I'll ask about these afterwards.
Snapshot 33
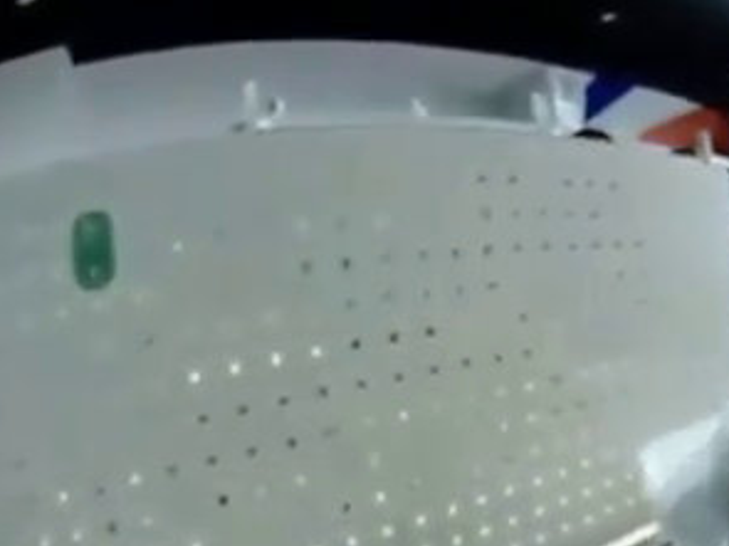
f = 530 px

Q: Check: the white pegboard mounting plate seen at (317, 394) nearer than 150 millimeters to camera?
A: no
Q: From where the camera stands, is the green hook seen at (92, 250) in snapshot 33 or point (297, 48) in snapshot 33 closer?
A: green hook seen at (92, 250) in snapshot 33
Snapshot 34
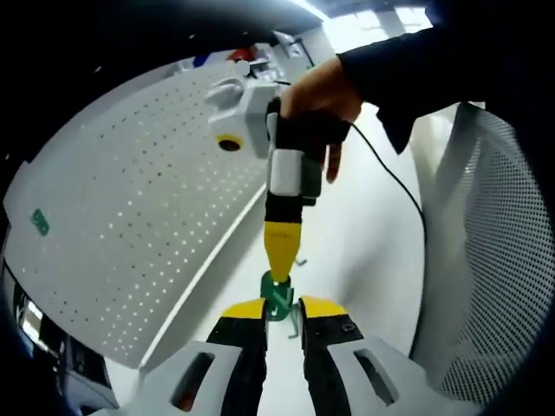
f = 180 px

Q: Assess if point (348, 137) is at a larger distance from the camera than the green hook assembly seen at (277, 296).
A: yes
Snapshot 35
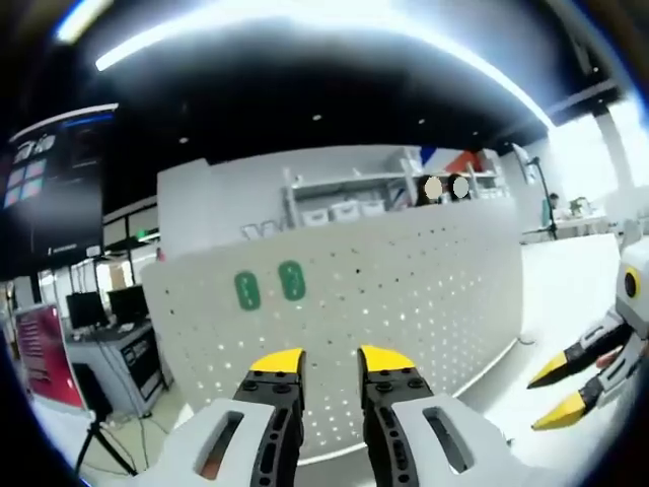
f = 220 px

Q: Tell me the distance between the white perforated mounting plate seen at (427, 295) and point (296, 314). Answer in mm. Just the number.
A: 184
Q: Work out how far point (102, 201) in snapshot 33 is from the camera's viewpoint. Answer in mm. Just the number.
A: 288
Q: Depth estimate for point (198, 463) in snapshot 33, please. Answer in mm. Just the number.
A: 294
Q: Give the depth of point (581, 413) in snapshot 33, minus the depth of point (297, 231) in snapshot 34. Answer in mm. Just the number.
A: 254
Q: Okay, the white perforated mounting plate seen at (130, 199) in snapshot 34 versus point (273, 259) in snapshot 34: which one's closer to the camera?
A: point (273, 259) in snapshot 34
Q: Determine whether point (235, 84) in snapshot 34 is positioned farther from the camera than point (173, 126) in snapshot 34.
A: no
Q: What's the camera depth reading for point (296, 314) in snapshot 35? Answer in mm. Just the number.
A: 235
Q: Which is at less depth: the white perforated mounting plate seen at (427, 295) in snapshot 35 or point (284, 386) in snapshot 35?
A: point (284, 386) in snapshot 35
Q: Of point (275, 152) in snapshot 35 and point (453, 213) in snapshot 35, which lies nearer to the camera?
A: point (453, 213) in snapshot 35
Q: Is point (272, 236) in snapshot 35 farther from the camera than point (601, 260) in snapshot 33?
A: no
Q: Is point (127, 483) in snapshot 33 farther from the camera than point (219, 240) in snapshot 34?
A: no
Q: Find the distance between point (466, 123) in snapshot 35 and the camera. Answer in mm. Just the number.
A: 2638
